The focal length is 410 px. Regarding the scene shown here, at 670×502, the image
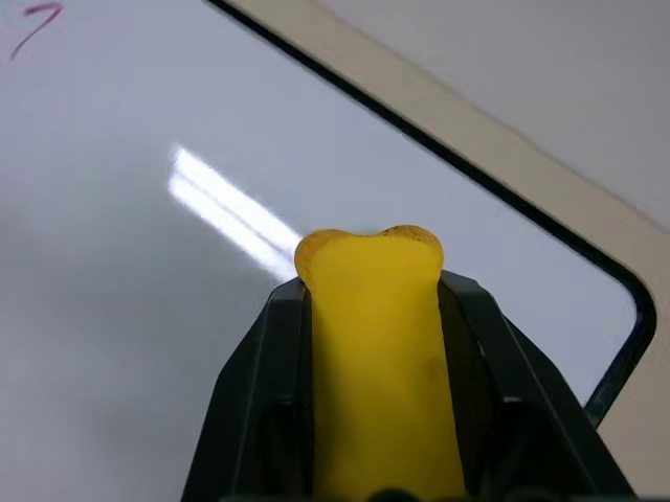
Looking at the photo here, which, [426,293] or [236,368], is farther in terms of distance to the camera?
[426,293]

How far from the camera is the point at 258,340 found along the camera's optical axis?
0.07m

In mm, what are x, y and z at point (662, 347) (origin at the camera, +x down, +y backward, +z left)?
(25, -107, -87)

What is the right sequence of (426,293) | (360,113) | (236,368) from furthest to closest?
(360,113) → (426,293) → (236,368)

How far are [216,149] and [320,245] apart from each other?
55 millimetres

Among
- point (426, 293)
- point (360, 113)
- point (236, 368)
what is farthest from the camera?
point (360, 113)

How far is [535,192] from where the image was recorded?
122 mm

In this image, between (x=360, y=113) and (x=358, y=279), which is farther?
(x=360, y=113)

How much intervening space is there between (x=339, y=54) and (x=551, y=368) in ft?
0.37

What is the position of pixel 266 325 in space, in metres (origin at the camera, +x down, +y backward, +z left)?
(0.014, -0.075, 0.011)

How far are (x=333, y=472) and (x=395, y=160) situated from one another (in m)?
0.09

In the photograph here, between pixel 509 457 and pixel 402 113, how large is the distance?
10.1 centimetres

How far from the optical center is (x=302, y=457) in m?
0.07

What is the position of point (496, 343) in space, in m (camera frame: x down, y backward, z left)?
(0.015, -0.068, -0.028)

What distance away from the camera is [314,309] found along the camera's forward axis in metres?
0.08

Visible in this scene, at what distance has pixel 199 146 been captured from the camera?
12.5 cm

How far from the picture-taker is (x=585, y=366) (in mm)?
105

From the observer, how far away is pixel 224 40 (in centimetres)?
13.6

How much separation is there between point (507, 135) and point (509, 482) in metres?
0.10

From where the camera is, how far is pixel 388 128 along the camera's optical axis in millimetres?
129

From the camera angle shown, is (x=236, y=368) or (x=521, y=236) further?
(x=521, y=236)

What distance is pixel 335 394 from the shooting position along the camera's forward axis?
80mm

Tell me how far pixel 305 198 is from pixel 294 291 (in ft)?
0.13
